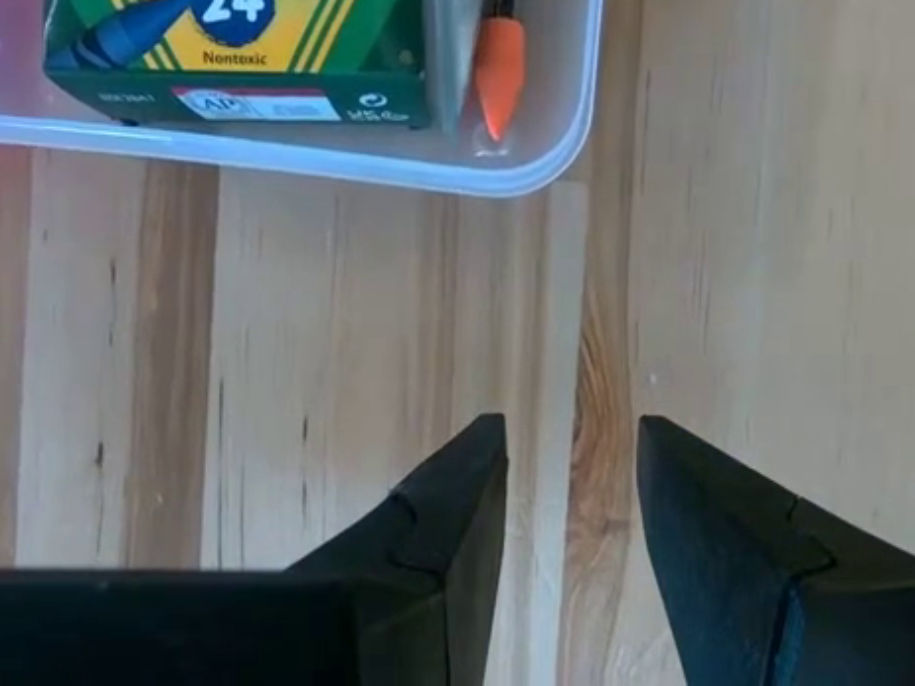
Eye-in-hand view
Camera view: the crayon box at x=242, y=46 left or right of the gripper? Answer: Left
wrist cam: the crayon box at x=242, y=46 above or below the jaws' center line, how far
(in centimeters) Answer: Up 6.5 centimeters
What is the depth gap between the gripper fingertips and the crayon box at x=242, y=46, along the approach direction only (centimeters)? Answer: 3.1 centimeters
